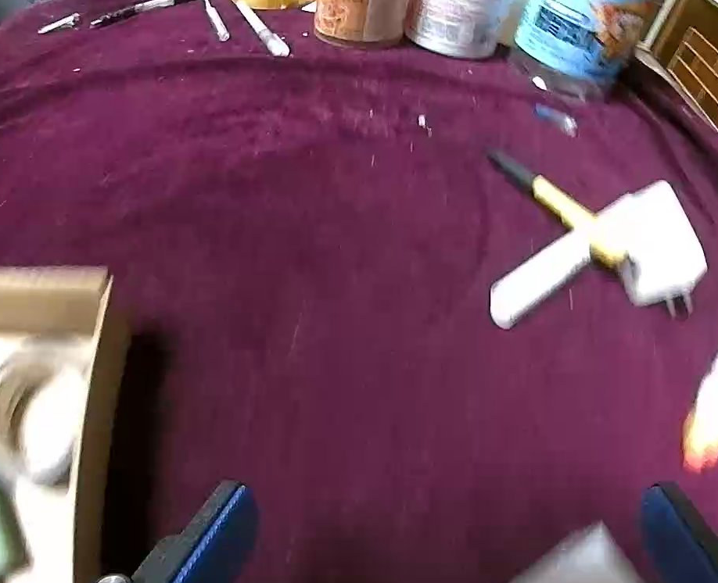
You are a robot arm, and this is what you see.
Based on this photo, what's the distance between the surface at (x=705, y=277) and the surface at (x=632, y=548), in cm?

They're about 19.4 centimeters apart.

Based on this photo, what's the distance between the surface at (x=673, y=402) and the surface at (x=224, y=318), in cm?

They're about 21.6 centimeters apart.

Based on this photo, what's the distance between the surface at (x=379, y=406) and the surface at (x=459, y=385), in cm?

They're about 3.5 centimeters apart.

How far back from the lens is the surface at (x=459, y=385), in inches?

Approximately 7.5 inches.

